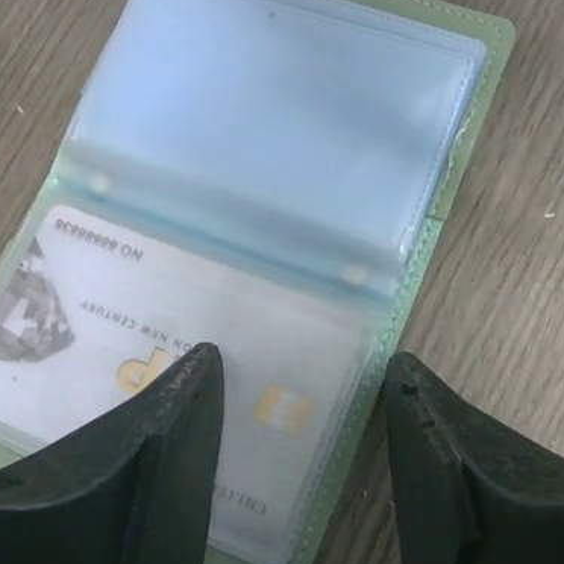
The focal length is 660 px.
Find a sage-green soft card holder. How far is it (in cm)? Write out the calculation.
Location: (123, 209)
Endpoints: (62, 144), (408, 313)
Apparent size = √((408 - 62)² + (313 - 144)²) = 385 px
True size ≈ 9.9 cm
Depth = focal length × true size / apparent size = 660 × 9.9 / 385 = 17.0 cm
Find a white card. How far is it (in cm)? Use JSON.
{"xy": [114, 300], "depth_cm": 15.9}
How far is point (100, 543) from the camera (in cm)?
6.6
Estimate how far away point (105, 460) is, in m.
0.083
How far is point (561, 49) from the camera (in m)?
0.172
